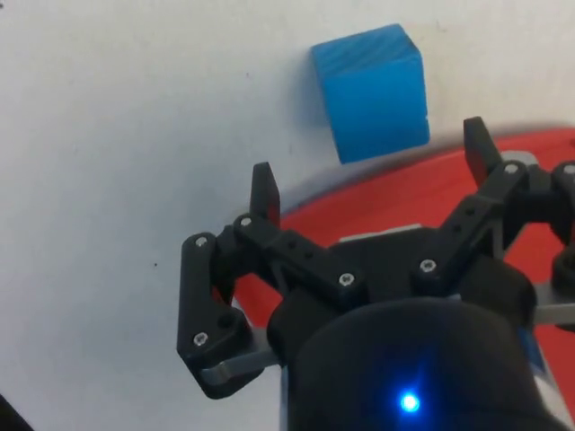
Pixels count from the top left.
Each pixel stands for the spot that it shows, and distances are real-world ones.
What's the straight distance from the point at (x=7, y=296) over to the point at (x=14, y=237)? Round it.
Around 6 cm.

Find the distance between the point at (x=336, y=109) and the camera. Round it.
Around 27 cm.

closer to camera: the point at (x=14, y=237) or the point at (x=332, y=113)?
The point at (x=332, y=113).

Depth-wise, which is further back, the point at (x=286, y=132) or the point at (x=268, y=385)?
The point at (x=268, y=385).

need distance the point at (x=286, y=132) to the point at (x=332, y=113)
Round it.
Around 6 cm.

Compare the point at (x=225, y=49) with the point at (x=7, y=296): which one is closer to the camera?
The point at (x=225, y=49).

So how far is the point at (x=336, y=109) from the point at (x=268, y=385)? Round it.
Around 29 cm.

